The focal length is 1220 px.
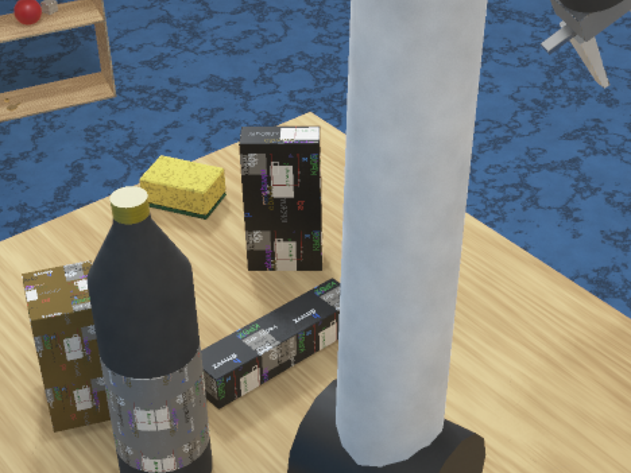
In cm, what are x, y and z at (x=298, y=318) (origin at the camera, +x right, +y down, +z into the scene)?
(-1.7, 8.5, 125.7)

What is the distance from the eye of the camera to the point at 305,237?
135.9 cm

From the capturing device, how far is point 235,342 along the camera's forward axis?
1.229 meters

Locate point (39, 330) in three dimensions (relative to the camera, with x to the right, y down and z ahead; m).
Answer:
(-0.253, 0.087, 1.111)

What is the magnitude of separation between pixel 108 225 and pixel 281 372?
341 mm

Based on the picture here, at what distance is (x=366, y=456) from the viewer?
3.024ft

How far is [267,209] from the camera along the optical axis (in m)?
1.337

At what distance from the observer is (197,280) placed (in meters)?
1.377

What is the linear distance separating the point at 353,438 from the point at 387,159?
246mm

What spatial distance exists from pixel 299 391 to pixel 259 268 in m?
0.203

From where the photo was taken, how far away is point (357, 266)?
838 millimetres

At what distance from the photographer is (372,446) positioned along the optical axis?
0.914 metres

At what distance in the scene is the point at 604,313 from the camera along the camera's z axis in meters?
1.317
